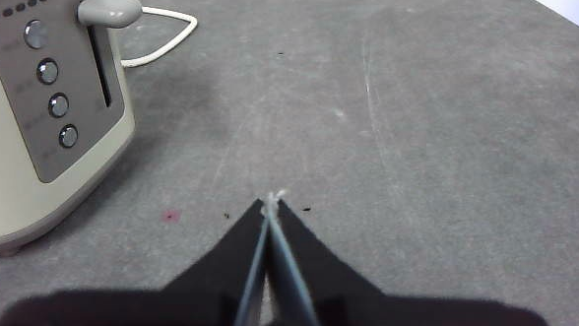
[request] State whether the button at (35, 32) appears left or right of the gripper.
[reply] Left.
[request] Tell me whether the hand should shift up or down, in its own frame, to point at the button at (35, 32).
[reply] Up.
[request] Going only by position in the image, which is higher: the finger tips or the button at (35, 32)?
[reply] The button at (35, 32).
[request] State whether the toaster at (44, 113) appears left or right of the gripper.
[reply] Left.
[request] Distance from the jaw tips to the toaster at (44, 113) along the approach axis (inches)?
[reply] 4.2 in.
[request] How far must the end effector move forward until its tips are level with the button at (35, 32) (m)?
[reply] 0.106 m.
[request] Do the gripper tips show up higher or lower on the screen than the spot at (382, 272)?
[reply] Higher.
